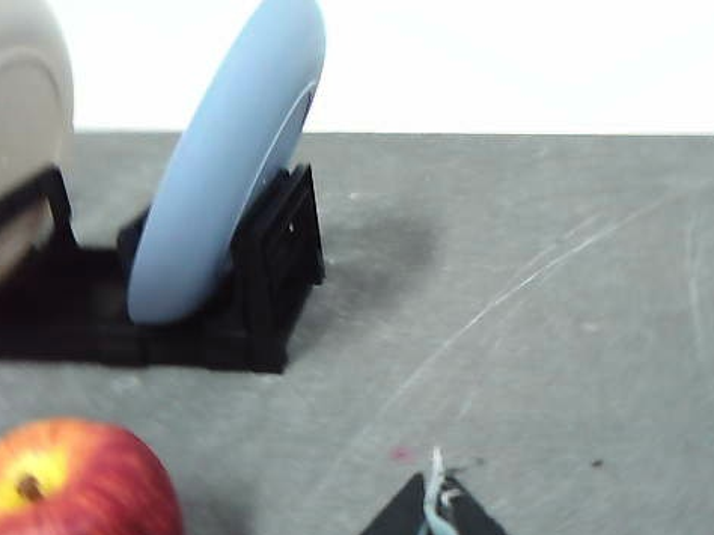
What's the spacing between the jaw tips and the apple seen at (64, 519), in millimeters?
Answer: About 134 millimeters.
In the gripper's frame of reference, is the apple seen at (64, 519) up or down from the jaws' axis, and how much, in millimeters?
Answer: 46 millimeters down.
